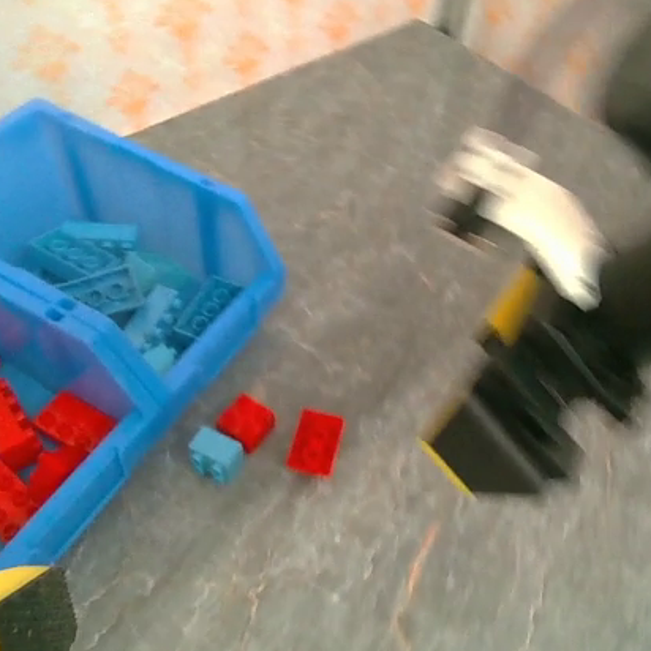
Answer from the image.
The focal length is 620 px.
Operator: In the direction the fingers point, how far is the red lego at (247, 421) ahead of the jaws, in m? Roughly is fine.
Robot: Roughly 0.32 m ahead of the tips.
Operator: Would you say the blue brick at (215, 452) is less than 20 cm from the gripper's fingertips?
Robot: No
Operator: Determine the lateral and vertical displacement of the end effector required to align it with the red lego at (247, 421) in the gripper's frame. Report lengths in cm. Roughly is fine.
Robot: It's 9 cm left and 16 cm down in the gripper's frame.
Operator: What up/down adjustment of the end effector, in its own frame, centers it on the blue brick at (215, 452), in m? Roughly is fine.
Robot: It's 0.17 m down.
